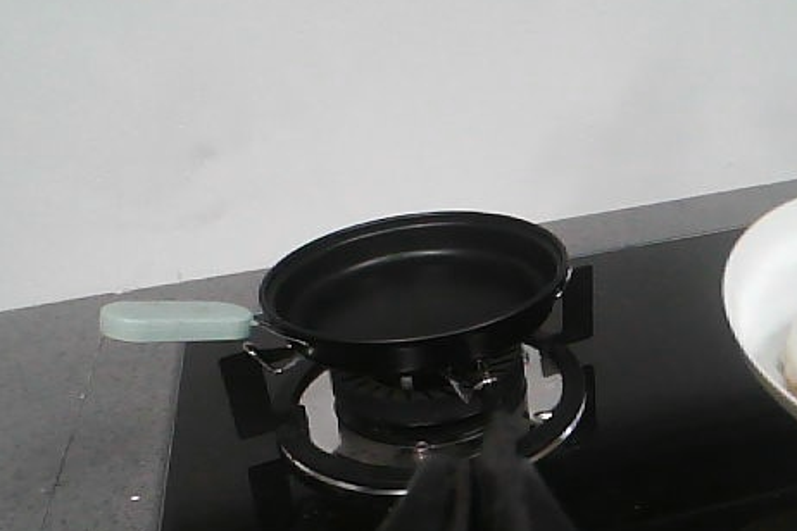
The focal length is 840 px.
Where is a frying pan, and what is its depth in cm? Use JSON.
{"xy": [423, 292], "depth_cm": 50.5}
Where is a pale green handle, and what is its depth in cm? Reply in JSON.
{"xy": [125, 319], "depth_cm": 36.7}
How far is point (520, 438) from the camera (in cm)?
44.4
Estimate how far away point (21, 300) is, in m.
0.679
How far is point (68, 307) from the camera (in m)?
0.676
